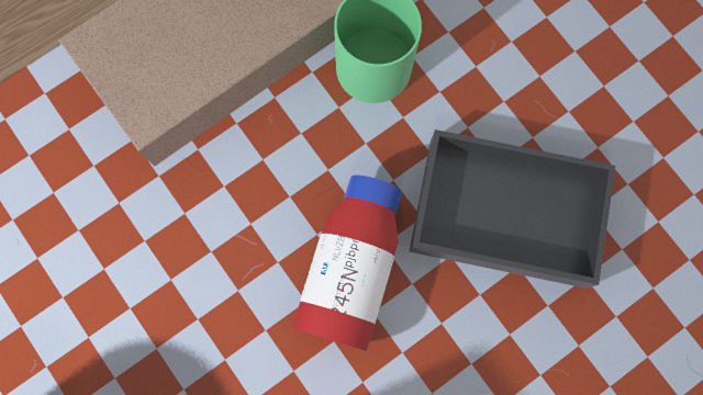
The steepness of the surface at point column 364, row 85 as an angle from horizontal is 90 degrees.
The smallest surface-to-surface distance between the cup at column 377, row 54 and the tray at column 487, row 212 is 3 centimetres.
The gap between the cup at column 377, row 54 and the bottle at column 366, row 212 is 5 centimetres.
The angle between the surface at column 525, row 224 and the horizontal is 0 degrees.
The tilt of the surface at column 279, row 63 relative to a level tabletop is 90 degrees.
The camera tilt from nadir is 11 degrees.
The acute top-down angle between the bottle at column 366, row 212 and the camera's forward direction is 15 degrees.
